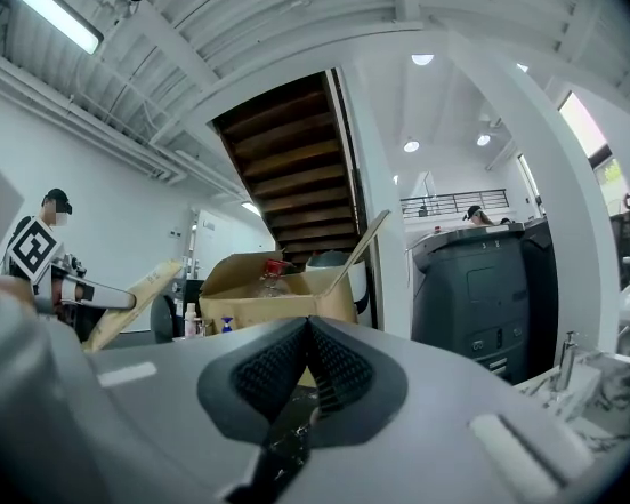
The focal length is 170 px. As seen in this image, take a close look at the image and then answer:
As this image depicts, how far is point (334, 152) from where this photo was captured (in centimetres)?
154.1

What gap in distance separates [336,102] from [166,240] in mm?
2771

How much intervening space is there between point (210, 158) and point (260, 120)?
110.4cm

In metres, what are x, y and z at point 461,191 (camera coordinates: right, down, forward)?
(5.124, -1.980, 4.752)

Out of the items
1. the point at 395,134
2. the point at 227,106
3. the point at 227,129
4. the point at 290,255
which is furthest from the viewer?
the point at 395,134

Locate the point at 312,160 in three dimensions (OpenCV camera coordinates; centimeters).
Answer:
(-2.6, -95.3, 165.5)

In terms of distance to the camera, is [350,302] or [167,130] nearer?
[350,302]

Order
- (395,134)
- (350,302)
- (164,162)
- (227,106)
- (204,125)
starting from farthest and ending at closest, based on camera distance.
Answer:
(395,134), (164,162), (204,125), (227,106), (350,302)

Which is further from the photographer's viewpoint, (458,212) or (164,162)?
(458,212)

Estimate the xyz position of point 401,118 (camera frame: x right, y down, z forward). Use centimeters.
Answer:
(245.8, -366.8, 372.9)

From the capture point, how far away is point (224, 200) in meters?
2.901

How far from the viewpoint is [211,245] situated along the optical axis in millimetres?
2738

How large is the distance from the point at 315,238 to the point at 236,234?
186.2 centimetres

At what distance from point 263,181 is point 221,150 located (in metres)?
0.627

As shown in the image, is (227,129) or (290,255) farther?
(290,255)

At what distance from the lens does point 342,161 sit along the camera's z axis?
1.571 meters

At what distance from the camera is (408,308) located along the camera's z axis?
58.3 centimetres

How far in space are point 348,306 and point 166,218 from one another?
2757 millimetres

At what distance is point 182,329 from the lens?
0.904 metres

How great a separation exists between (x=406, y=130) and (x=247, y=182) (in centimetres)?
511.6

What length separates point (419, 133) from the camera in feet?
13.754

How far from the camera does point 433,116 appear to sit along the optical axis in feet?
11.379

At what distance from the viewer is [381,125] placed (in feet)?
13.151
